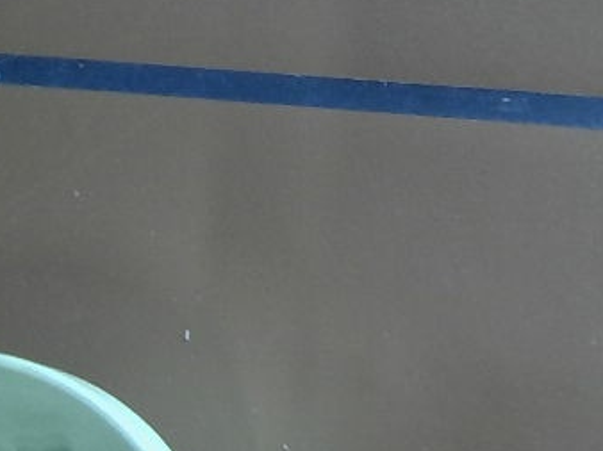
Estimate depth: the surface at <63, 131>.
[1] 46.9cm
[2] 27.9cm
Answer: [2] 27.9cm
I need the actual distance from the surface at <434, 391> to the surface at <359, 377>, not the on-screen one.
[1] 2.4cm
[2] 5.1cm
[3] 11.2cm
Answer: [1] 2.4cm
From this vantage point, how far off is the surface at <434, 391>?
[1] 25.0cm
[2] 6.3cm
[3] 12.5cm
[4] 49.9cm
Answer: [1] 25.0cm
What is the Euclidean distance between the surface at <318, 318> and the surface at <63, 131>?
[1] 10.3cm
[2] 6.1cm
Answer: [1] 10.3cm
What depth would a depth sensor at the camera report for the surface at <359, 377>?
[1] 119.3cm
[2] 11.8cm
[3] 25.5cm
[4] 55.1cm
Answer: [3] 25.5cm
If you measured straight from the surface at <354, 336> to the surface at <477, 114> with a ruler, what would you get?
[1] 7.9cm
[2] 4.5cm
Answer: [1] 7.9cm
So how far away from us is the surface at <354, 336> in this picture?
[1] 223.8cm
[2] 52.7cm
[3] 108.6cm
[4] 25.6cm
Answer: [4] 25.6cm
